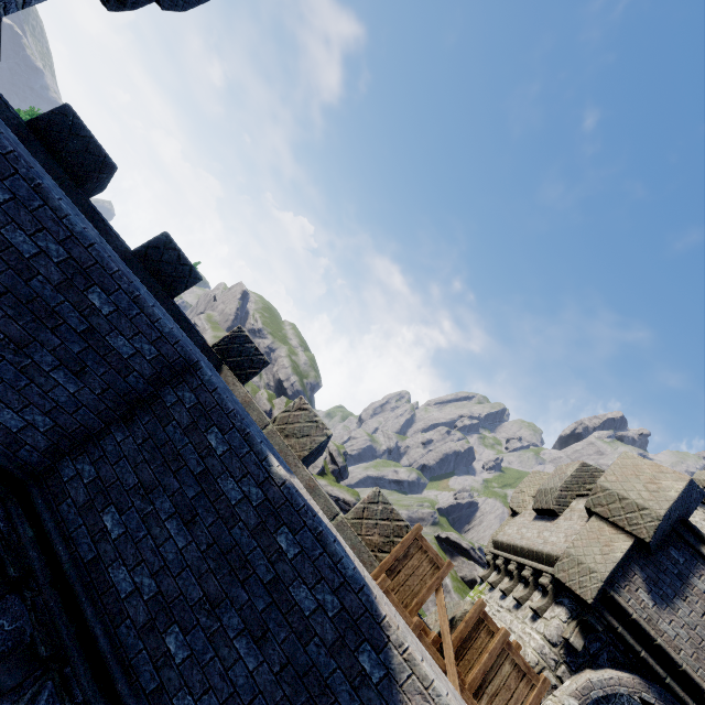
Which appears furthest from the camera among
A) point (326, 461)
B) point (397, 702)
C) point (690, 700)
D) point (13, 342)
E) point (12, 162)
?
point (326, 461)

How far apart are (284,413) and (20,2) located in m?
11.4

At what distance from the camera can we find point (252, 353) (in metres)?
9.76

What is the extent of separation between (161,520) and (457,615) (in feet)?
21.4

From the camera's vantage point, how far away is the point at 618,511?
805 cm

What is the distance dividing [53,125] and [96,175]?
106cm

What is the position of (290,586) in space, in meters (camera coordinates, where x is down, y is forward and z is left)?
(2.68, 4.03, 0.71)

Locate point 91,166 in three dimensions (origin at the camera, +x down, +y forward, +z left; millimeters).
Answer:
(-3968, 7535, 5569)

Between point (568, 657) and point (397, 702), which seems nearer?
point (397, 702)

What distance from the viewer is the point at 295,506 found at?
4.36 metres

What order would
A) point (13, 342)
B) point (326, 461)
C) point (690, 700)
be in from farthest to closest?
point (326, 461) → point (690, 700) → point (13, 342)

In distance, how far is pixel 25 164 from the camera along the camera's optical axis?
3.96 meters

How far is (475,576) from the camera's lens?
61.1 meters

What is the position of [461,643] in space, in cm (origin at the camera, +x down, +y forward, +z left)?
(576, 697, -215)

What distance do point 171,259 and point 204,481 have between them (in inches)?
242

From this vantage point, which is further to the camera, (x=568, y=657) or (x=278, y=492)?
(x=568, y=657)

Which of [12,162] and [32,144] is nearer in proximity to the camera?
[12,162]

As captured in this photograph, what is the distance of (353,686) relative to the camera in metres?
3.67

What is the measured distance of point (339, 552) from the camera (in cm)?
417

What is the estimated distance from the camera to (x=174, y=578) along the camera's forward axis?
409 centimetres

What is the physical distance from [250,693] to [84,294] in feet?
16.1

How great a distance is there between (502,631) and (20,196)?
34.0ft

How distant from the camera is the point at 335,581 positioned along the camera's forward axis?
13.3ft
